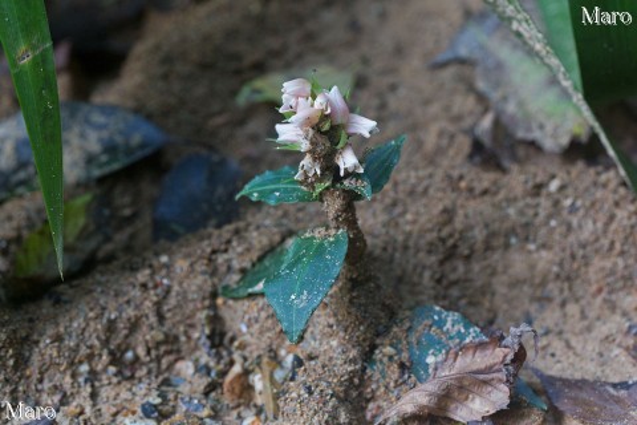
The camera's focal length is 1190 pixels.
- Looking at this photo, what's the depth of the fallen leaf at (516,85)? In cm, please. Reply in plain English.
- 44 cm, roughly.
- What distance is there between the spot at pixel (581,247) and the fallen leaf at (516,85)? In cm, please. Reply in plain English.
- 8 cm or so.
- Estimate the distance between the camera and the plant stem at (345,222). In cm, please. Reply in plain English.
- Roughly 33 cm.
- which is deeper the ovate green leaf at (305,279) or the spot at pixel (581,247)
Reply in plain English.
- That's the spot at pixel (581,247).
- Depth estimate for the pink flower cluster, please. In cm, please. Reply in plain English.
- Roughly 31 cm from the viewpoint.
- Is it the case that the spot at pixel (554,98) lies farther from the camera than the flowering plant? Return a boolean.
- true
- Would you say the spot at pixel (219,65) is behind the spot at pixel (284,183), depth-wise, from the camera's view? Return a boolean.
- true
